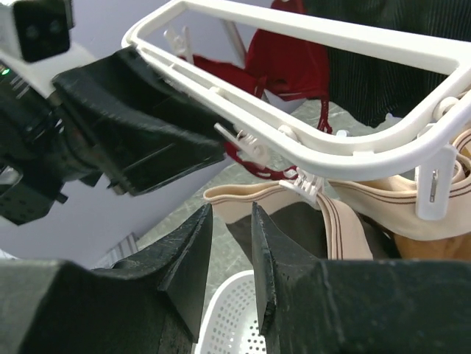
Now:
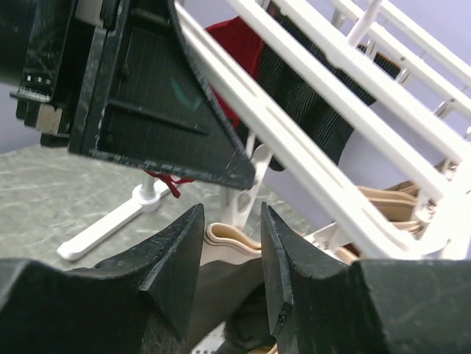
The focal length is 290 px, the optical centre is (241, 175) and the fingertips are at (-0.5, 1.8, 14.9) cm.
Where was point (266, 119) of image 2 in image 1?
[218, 101]
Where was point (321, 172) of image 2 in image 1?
[260, 122]
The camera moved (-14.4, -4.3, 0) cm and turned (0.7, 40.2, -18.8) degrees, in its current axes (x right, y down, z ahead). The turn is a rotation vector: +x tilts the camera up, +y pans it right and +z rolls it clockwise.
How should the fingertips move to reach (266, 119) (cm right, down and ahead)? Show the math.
Match in image 1: (218, 101)
Lens distortion: small
With the camera's turn undone = (218, 101) rotated by (-0.7, -40.2, 18.8) degrees = (1, 33)
Parallax in x = 1 - 266 = -265 px
Pixels from centre = 1 - 241 = -240 px
Depth = (focal length * move right - pixels from centre * move ahead) / parallax = (290 * (-14.4) - (-240) * 0) / (-265) = (-4176 - 0) / (-265) = -4176 / (-265) = 15.8 cm
Right of the camera = (x - centre x) * depth / focal length = (266 - 241) * 15.8 / 290 = 1.4 cm
Down from the camera = (y - centre y) * depth / focal length = (119 - 175) * 15.8 / 290 = -3.1 cm
From the fingertips = (right, down, depth) - fingertips = (1.4, -3.1, 15.8) - (-0.5, 1.8, 14.9) = (1.9, -4.9, 0.9) cm
Between the fingers? no
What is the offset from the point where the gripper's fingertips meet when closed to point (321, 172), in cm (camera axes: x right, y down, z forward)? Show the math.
Match in image 1: (260, 122)
Lens distortion: small
With the camera's turn undone = (260, 122) rotated by (-0.7, -40.2, 18.8) degrees = (54, 87)
Parallax in x = 54 - 321 = -267 px
Pixels from centre = 54 - 241 = -187 px
Depth = (focal length * move right - pixels from centre * move ahead) / parallax = (290 * (-14.4) - (-187) * 0) / (-267) = (-4176 - 0) / (-267) = -4176 / (-267) = 15.6 cm
Right of the camera = (x - centre x) * depth / focal length = (321 - 241) * 15.6 / 290 = 4.3 cm
Down from the camera = (y - centre y) * depth / focal length = (172 - 175) * 15.6 / 290 = -0.2 cm
From the fingertips = (right, down, depth) - fingertips = (4.3, -0.2, 15.6) - (-0.5, 1.8, 14.9) = (4.8, -2.0, 0.7) cm
Between the fingers? no
